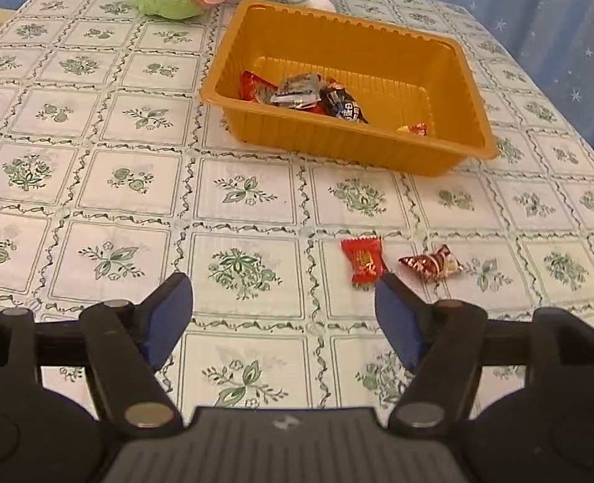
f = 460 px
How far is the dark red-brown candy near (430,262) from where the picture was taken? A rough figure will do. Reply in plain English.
Measured from the camera, the dark red-brown candy near (430,262) is 36 centimeters away.
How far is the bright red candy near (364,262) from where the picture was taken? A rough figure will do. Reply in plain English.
Measured from the camera, the bright red candy near (364,262) is 35 centimeters away.
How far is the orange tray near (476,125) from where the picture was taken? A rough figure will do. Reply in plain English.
Measured from the camera, the orange tray near (476,125) is 42 centimeters away.
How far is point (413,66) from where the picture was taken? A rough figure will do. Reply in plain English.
Measured from the camera, point (413,66) is 52 centimeters away.
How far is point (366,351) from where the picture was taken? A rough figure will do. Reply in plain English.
Measured from the camera, point (366,351) is 32 centimeters away.
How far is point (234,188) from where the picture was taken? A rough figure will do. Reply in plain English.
Measured from the camera, point (234,188) is 40 centimeters away.
